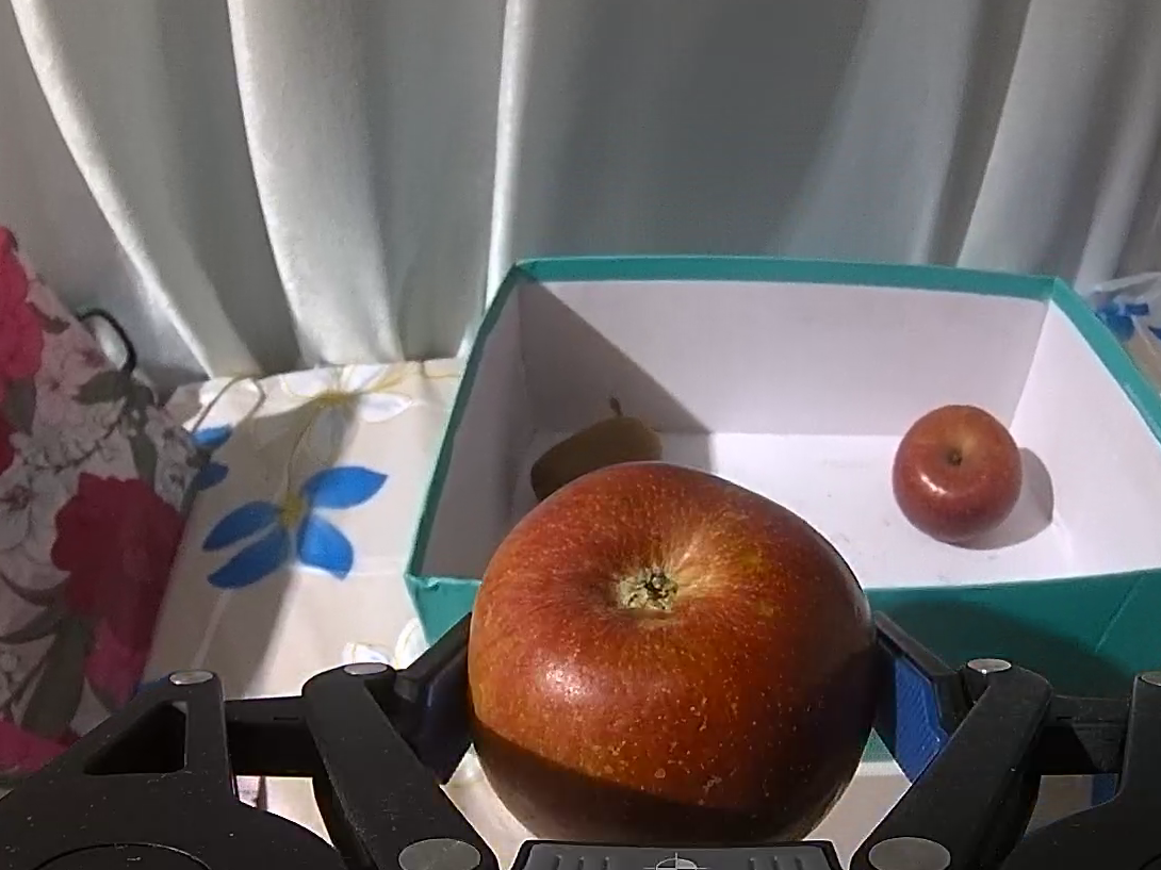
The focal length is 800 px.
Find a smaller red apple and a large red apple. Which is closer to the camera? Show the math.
Smaller red apple: pixel (958, 459), depth ≈ 36.0 cm
Large red apple: pixel (673, 666), depth ≈ 9.9 cm
Depths: 9.9 < 36.0
Closer: large red apple
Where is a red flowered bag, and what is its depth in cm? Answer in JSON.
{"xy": [5, 483], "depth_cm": 26.6}
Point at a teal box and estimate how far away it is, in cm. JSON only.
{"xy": [780, 378], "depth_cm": 42.2}
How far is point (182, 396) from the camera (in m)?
0.471
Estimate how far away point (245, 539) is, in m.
0.375
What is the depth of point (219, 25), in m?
0.358
